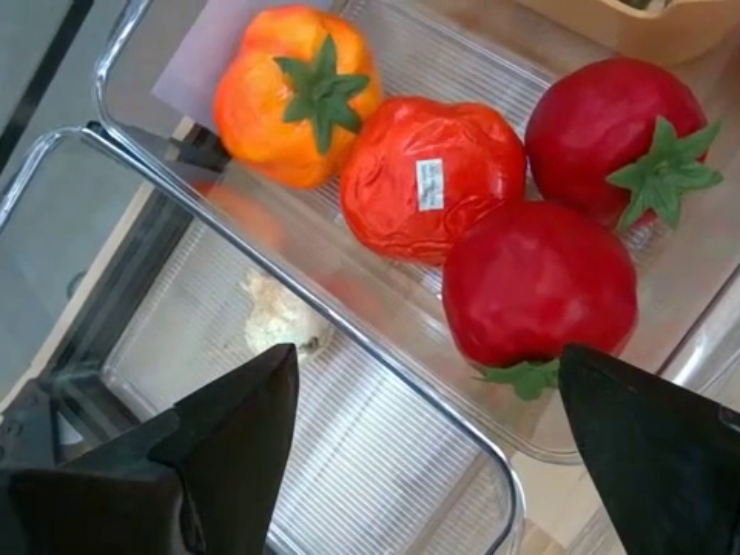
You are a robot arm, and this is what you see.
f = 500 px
<question>Which side of the red tomato at column 433, row 170 needs a block so the orange pepper at column 296, row 99 can't slide sideways into it, left or right, from the camera's view?
A: right
B: left</question>
<answer>B</answer>
<question>If x increases rightward in the image, is the image x of the orange pepper at column 296, row 99 minus the image x of the red tomato at column 433, row 170 negative or positive?
A: positive
B: negative</question>
<answer>B</answer>
